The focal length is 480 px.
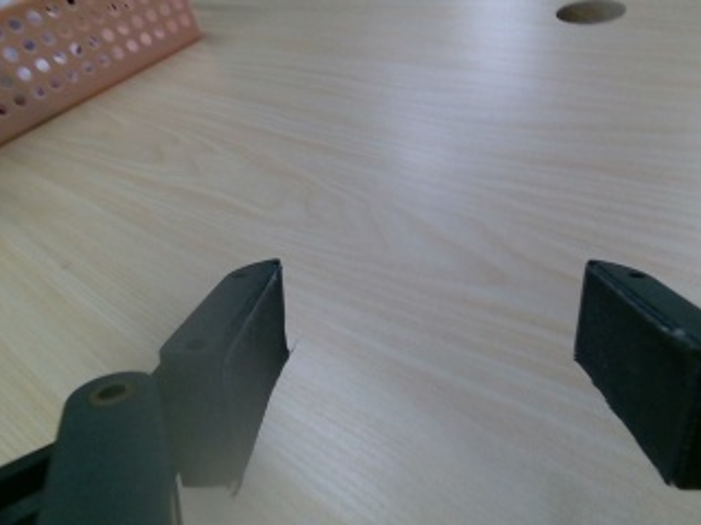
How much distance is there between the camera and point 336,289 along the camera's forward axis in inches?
8.01

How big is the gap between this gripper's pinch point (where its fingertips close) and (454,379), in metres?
0.063

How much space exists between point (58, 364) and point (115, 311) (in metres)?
0.030

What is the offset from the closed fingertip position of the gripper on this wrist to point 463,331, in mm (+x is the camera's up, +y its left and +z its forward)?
(-19, -24, 62)

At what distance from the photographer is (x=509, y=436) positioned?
0.468ft

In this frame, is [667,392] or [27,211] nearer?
[667,392]

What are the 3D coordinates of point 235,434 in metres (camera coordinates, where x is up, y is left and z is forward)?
(-0.026, 0.017, 0.073)

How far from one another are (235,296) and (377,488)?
0.288 ft

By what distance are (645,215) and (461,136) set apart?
0.108 metres

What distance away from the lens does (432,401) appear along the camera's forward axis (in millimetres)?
157

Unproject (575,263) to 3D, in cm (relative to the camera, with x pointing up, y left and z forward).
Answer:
(0.0, -8.9, 18.3)

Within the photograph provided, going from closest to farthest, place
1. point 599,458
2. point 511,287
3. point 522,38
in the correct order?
1. point 599,458
2. point 511,287
3. point 522,38

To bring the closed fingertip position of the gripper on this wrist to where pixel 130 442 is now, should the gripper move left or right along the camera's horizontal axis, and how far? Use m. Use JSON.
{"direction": "left", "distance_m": 0.043}

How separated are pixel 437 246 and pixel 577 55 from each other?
0.639ft

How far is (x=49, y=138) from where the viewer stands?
0.391 m

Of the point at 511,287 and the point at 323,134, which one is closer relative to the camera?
the point at 511,287

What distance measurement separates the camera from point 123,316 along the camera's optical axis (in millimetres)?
222

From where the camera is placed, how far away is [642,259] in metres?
0.176

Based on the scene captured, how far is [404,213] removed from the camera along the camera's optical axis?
0.228 meters

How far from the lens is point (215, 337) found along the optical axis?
7.3 centimetres

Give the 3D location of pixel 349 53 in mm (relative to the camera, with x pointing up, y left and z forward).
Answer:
(168, 0, 384)

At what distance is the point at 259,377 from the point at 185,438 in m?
0.018

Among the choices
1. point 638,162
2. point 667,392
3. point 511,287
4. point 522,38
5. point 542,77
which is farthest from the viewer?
point 522,38

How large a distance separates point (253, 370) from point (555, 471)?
0.328ft

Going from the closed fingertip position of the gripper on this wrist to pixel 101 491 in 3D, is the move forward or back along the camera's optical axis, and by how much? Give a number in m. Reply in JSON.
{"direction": "back", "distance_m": 0.061}

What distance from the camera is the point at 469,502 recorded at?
0.436 ft

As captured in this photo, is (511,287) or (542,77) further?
(542,77)
